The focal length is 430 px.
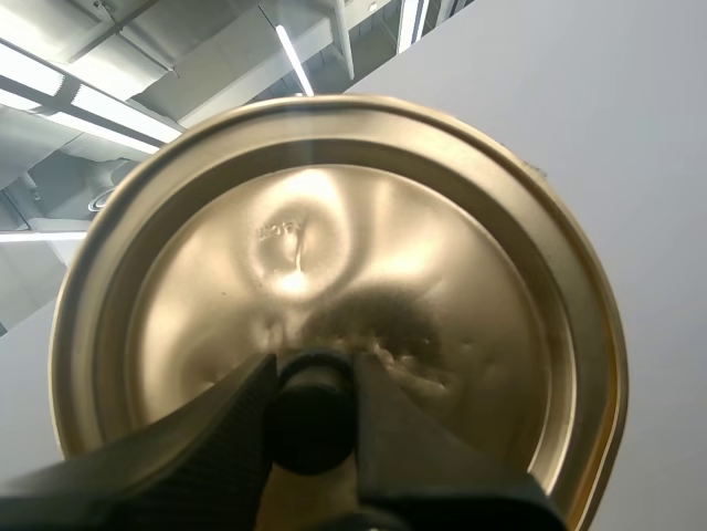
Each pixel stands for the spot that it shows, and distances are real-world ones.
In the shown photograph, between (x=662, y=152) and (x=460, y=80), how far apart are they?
0.508 feet

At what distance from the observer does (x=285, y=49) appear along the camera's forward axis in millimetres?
2138

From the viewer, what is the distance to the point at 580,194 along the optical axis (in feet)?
1.02

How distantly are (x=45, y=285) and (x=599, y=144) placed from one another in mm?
2708

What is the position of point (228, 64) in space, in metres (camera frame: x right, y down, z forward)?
(-0.638, -0.956, 2.043)

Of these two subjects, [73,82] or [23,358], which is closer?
[23,358]

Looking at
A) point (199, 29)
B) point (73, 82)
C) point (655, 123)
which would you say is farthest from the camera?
point (199, 29)

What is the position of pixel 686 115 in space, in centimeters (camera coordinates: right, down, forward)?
(23.3, -10.7, 30.5)

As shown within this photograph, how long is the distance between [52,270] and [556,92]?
270.2cm

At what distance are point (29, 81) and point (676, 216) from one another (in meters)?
1.68

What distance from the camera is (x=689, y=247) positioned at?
1.030 ft

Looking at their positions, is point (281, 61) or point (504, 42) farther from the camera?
point (281, 61)

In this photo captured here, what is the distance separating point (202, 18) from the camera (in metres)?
1.76

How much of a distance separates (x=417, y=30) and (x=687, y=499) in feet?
7.64

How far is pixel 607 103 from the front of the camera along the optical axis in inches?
12.09

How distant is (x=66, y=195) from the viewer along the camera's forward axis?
2133 millimetres

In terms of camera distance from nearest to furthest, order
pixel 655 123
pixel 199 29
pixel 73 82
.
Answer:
pixel 655 123, pixel 73 82, pixel 199 29

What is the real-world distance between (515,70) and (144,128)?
5.910 ft

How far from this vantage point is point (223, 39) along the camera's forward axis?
6.242ft

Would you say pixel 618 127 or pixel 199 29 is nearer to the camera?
pixel 618 127

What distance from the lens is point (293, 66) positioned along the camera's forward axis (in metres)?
2.28

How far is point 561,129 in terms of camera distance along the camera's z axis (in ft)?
1.01

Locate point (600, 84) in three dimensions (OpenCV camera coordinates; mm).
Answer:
(173, -130, 308)
